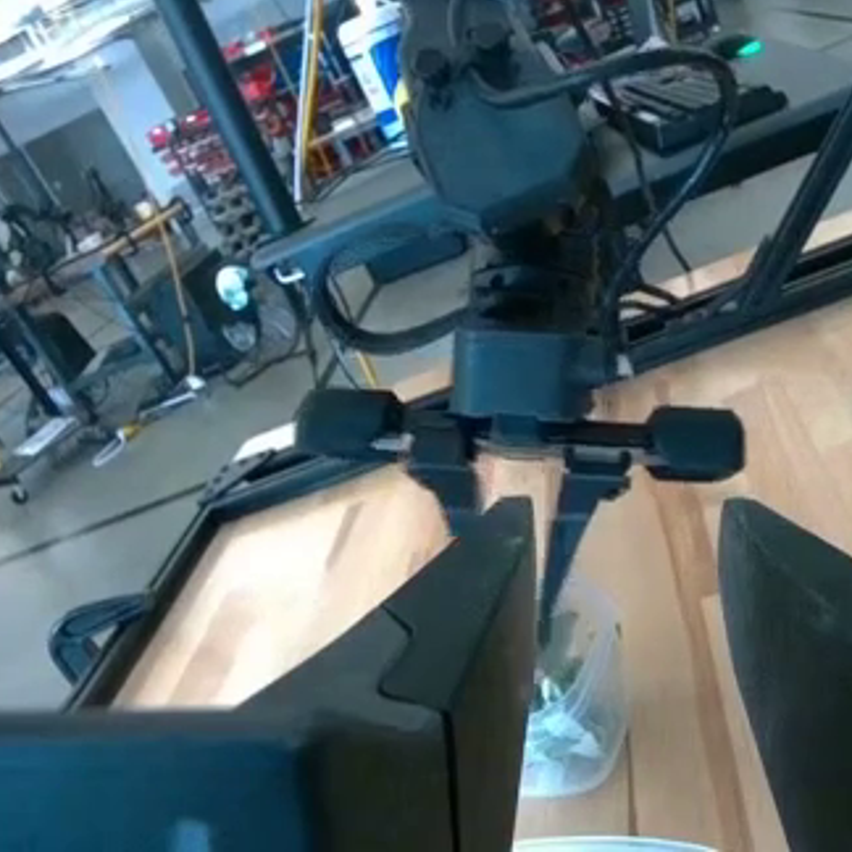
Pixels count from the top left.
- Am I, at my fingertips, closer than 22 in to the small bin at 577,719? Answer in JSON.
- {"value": true}
